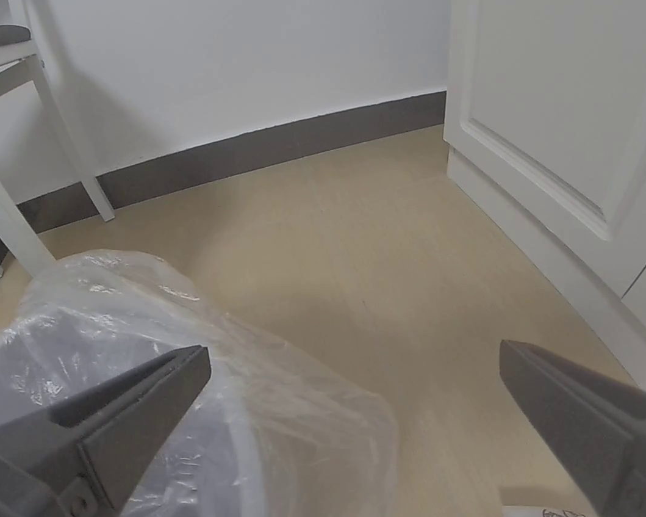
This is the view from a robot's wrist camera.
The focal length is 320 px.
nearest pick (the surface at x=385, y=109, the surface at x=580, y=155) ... The surface at x=580, y=155.
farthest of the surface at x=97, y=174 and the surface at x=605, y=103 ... The surface at x=97, y=174.
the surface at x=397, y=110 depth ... 684 millimeters.
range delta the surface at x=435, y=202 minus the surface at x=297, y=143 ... -136 millimeters.
